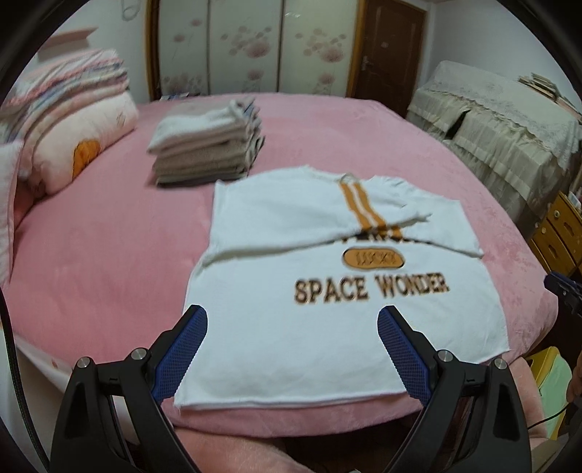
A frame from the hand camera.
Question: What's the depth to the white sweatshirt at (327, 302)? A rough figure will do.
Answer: 10 inches

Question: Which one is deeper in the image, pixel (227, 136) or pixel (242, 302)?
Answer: Pixel (227, 136)

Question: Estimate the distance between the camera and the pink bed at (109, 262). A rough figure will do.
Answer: 11 inches

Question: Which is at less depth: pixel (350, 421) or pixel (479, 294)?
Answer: Pixel (350, 421)

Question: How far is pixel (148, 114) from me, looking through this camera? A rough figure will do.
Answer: 40 inches

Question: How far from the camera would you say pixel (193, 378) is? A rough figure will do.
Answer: 8 inches

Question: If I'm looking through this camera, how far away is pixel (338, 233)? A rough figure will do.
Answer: 13 inches

